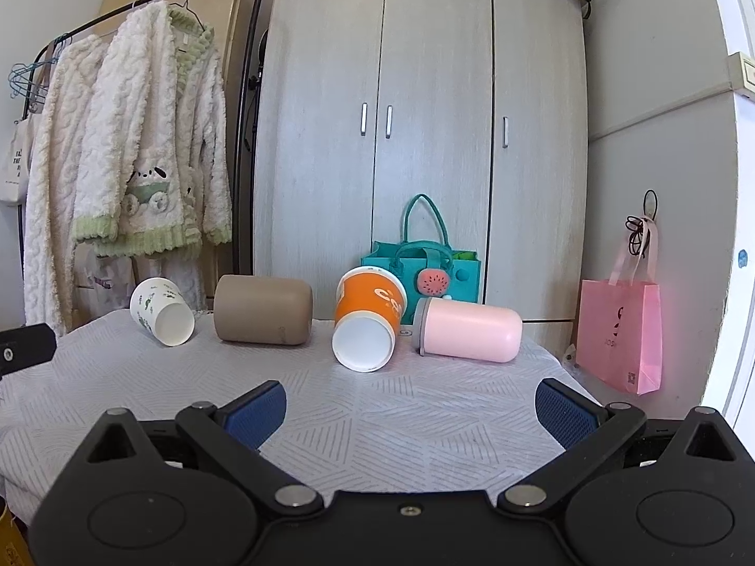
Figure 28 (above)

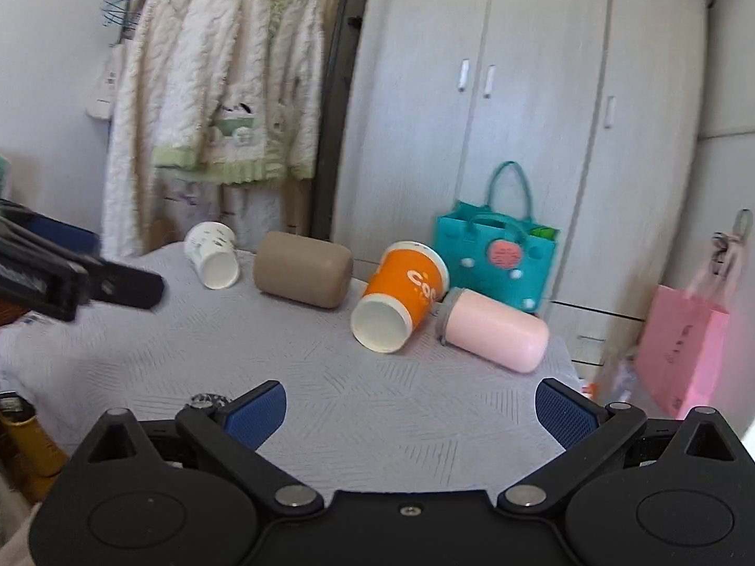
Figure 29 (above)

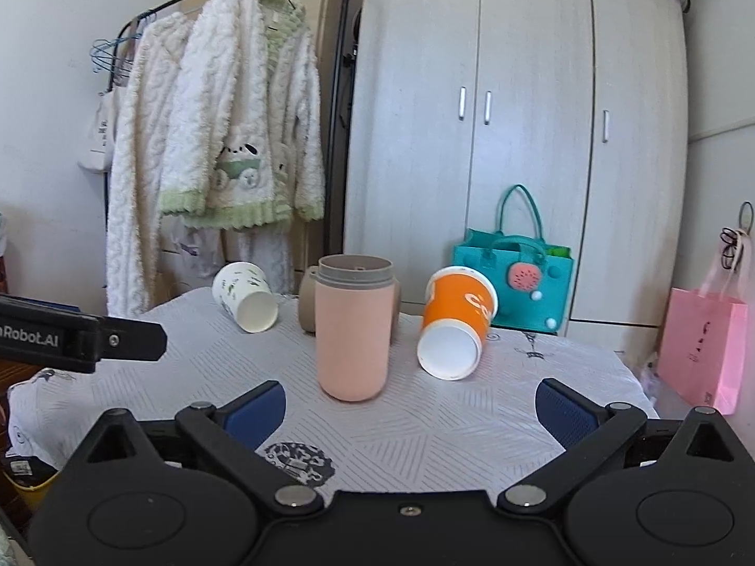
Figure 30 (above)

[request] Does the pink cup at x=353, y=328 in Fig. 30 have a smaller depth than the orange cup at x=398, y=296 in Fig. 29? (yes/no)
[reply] Yes
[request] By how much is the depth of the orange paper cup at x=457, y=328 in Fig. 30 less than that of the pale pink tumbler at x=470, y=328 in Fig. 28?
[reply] 5.5 cm
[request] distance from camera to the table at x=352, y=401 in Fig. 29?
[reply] 30.7 cm
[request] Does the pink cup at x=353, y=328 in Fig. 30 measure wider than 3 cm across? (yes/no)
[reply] Yes
